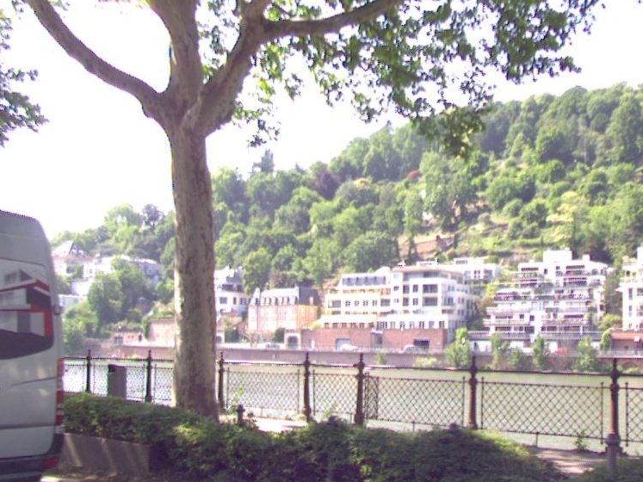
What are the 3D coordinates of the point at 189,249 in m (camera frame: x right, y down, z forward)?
(-1.85, 0.12, 12.23)

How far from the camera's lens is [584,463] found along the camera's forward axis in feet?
36.0

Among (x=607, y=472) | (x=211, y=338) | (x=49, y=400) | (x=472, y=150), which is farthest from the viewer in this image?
(x=472, y=150)

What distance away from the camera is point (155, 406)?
9889mm

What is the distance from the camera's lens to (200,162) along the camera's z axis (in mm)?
12429

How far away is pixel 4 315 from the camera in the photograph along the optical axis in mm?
6259

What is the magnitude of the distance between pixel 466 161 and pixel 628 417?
29.2 ft

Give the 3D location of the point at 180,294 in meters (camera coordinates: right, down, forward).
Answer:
(-2.01, 0.75, 12.26)

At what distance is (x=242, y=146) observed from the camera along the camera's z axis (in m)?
20.2

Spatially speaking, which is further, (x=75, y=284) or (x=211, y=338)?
(x=211, y=338)

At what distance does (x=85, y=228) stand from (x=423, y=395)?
26.1 ft

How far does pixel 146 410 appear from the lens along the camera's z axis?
961 centimetres

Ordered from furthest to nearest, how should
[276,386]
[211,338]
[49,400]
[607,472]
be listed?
[276,386], [211,338], [607,472], [49,400]

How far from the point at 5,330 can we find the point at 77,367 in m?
0.63

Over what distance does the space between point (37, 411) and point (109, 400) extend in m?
0.76

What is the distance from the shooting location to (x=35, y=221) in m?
6.60

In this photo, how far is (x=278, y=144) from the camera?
2058 cm

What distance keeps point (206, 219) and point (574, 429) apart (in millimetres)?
5961

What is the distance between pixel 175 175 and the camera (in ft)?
40.8

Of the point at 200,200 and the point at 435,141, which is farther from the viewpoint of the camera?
the point at 435,141

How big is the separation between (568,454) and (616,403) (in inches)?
41.7

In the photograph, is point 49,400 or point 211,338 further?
point 211,338

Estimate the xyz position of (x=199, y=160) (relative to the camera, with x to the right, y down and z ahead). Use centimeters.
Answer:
(-173, -110, 1242)
